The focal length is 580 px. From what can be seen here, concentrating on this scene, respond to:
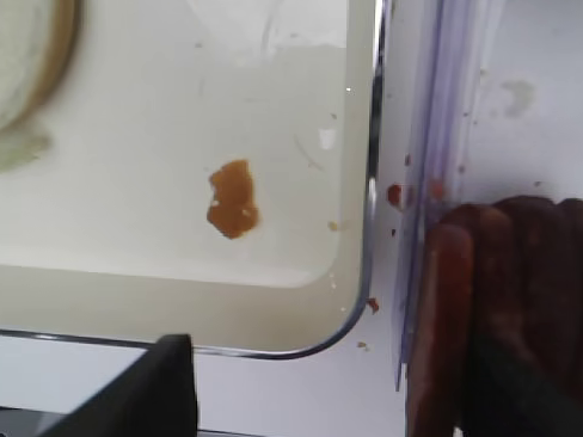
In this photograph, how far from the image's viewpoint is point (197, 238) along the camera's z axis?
0.192m

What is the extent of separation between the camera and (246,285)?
0.197 m

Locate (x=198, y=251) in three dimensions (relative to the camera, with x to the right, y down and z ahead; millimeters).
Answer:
(-30, 11, 194)

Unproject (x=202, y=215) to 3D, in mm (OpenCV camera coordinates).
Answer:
(-28, -1, 188)

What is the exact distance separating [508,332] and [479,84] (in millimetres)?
70

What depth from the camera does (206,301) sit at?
0.194m

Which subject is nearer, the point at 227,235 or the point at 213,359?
the point at 227,235

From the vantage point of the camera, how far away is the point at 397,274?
0.618 feet

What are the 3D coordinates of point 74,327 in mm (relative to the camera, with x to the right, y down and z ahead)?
(-68, 34, 189)

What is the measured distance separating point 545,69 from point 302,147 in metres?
0.070

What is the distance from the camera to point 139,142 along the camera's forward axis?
180 mm

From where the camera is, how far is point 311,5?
0.155 meters

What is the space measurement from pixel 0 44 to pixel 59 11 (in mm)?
18

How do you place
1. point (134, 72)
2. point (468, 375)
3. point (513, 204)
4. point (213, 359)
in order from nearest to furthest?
1. point (468, 375)
2. point (513, 204)
3. point (134, 72)
4. point (213, 359)

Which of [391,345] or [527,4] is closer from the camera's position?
[527,4]

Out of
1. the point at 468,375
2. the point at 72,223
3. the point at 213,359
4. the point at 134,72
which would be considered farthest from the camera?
the point at 213,359

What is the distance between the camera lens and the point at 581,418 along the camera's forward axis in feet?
0.272

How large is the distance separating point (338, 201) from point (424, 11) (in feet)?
0.194

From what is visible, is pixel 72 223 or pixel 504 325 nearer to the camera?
pixel 504 325

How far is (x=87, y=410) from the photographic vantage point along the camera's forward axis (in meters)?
0.091

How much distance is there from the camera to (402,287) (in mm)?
190

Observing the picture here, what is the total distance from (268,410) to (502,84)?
0.145m

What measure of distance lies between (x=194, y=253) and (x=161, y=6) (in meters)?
0.077
